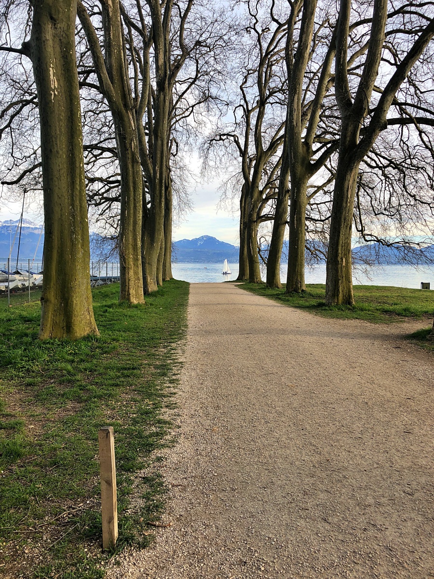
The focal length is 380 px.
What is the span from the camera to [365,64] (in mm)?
10430

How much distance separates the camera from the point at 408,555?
209 centimetres

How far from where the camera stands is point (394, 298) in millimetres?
15227

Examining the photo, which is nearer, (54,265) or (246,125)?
(54,265)

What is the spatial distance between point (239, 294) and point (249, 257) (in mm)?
9328

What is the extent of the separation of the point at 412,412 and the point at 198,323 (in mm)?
6328

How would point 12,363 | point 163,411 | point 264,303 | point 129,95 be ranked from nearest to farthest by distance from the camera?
1. point 163,411
2. point 12,363
3. point 129,95
4. point 264,303

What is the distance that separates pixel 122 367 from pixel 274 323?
15.6 feet

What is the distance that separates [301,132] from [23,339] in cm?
1333

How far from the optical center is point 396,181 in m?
14.3

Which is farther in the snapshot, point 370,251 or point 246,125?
point 246,125

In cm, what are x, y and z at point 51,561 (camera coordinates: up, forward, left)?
(-149, 207, 91)

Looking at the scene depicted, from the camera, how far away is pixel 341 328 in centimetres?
889

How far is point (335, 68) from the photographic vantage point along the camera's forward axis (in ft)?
37.6

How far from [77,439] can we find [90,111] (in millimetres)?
16663

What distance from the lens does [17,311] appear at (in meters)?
11.2

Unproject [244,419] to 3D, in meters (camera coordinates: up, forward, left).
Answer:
(-1.37, 3.98, -0.29)

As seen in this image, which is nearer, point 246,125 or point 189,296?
point 189,296

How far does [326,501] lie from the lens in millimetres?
2572

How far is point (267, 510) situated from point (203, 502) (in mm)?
441

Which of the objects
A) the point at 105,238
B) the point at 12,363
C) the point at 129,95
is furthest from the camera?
the point at 105,238

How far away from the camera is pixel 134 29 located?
13508 millimetres

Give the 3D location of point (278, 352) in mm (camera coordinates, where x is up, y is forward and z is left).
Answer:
(-1120, 6707, -1094)
